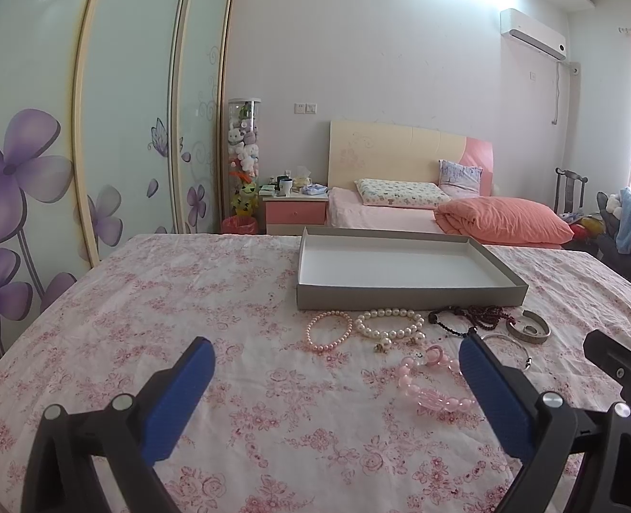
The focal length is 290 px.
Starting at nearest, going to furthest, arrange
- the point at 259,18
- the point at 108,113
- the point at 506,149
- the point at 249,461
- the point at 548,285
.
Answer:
the point at 249,461
the point at 548,285
the point at 108,113
the point at 259,18
the point at 506,149

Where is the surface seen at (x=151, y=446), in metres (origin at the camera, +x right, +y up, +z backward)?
(-0.045, -0.050, -0.057)

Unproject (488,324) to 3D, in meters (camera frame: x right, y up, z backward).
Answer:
(0.215, -0.086, -0.315)

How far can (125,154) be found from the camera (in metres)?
0.964

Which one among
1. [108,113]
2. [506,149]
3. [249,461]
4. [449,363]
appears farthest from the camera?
[506,149]

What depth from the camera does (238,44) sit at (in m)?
1.838

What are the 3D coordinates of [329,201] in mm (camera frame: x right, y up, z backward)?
(94, 384, -2046)

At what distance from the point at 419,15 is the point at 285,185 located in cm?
189.1

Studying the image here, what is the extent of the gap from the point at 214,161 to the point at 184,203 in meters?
0.656

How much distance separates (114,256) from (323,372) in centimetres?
45.3

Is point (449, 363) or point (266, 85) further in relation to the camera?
point (266, 85)

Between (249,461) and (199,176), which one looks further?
(199,176)

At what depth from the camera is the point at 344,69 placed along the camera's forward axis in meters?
1.960

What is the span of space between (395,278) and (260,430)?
0.294 meters

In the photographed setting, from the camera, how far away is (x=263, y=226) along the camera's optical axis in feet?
7.214

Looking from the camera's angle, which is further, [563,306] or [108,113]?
[108,113]

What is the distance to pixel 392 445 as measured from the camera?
0.181m

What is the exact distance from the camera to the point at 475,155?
85.44 inches

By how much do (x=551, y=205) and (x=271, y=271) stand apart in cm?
329.9

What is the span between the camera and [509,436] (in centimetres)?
5.9

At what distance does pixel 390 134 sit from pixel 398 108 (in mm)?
243

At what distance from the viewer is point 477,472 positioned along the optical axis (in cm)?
14.5

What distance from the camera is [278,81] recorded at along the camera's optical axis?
1.988m
